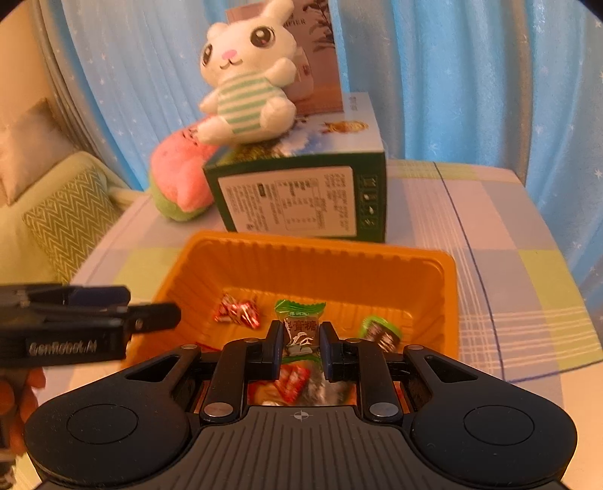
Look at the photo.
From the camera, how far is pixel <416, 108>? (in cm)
48.4
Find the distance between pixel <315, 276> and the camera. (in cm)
27.9
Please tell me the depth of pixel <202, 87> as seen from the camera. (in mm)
604
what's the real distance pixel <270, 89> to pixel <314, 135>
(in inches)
2.9
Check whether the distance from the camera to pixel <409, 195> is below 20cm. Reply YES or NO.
NO
